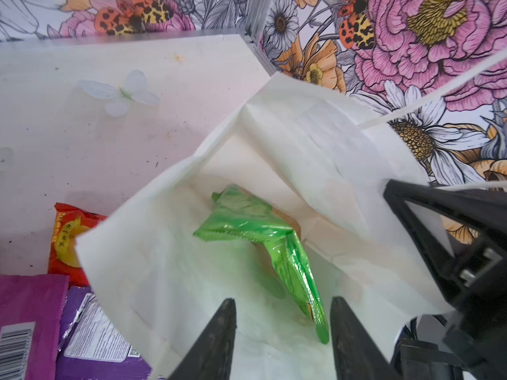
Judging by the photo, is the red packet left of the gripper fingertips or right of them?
Left.
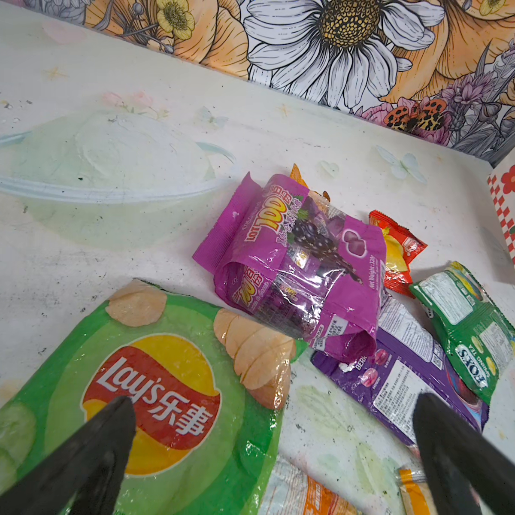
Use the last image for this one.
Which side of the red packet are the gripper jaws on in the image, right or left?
Left.
